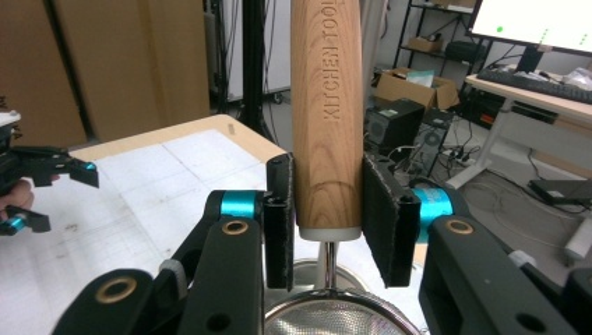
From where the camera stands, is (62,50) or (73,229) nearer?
(73,229)

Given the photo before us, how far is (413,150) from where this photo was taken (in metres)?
1.729

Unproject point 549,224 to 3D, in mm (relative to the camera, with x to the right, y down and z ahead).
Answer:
(1298, 292, 1540)

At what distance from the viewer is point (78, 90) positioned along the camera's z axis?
170.9 cm

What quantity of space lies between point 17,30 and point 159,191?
1522 millimetres

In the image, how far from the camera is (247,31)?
1.369 metres

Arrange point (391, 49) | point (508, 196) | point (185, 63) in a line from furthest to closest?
point (391, 49) > point (185, 63) > point (508, 196)

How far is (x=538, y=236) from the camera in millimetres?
1458

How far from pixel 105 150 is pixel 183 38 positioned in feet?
4.748

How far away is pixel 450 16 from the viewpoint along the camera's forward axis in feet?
9.021

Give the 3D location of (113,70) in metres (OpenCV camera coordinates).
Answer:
(-1.006, -0.535, 1.669)

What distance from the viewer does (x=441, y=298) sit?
0.216ft

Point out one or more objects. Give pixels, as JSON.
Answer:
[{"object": "wire mesh bowl", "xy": [328, 317]}]

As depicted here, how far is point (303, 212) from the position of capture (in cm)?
9.7

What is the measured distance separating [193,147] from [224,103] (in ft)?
3.142

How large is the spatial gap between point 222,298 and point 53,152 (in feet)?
1.487

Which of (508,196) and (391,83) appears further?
(391,83)

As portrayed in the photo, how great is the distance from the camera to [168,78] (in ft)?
6.206
